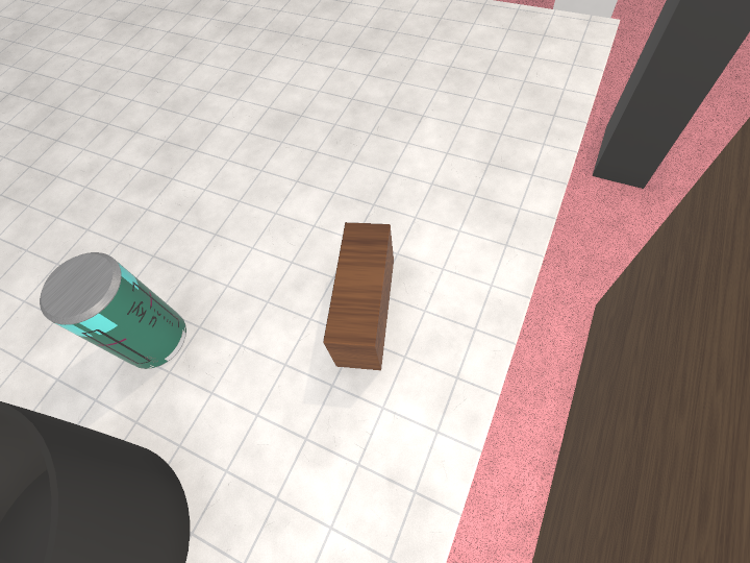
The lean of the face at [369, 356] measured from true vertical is 0°.
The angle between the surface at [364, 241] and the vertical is 90°.
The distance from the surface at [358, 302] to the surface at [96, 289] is 21 centimetres.
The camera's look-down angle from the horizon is 61°.
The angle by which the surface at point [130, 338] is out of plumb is 0°.
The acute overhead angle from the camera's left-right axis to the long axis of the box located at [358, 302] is 83°.
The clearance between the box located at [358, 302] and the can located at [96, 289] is 16 centimetres.
